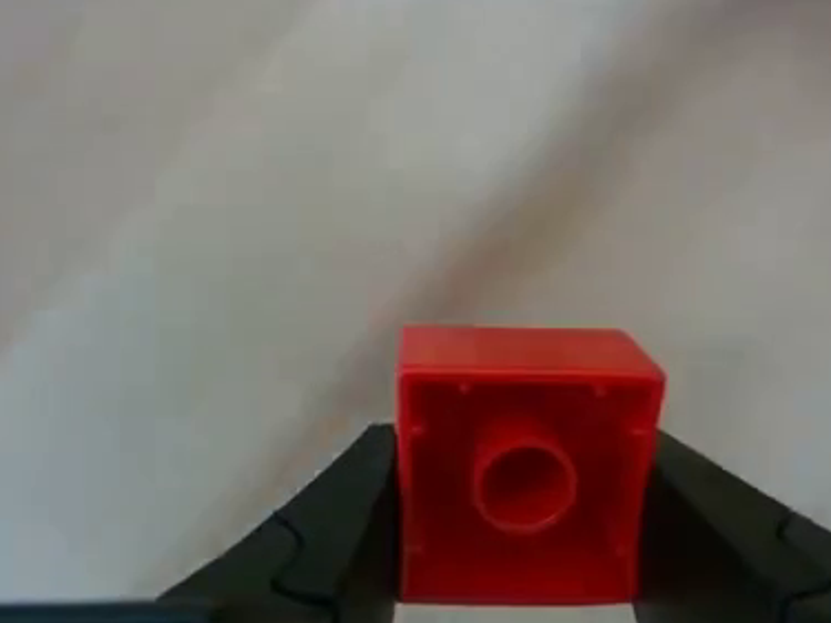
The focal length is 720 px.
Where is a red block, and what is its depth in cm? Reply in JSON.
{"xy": [530, 400], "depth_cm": 8.6}
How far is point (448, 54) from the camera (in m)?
0.114
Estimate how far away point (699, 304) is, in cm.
13.4
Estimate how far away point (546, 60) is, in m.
0.117
